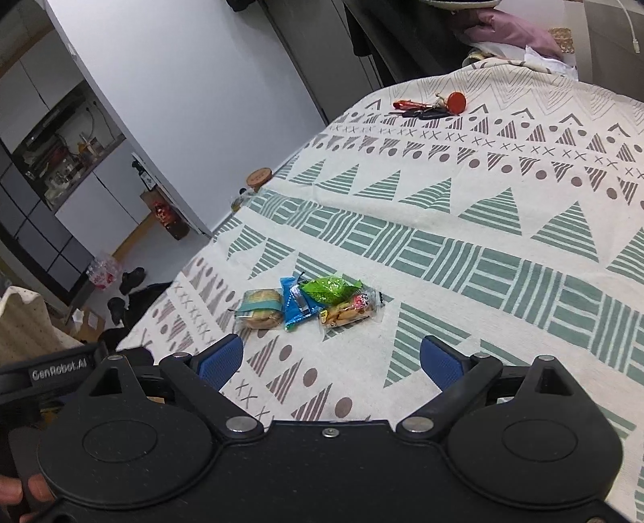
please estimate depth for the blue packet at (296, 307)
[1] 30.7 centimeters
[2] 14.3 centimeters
[1]
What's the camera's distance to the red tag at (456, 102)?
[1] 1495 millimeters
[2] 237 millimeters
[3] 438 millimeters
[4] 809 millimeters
[3]
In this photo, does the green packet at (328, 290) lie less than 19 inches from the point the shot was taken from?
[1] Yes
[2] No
[1]
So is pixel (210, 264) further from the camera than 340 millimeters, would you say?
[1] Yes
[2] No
[1]
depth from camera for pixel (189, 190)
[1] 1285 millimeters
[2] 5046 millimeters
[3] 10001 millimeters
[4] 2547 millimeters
[1]
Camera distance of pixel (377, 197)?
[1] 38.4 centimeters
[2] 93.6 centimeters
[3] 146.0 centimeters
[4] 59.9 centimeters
[1]
